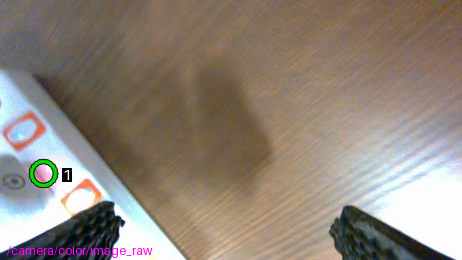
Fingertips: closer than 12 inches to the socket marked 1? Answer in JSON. {"answer": true}
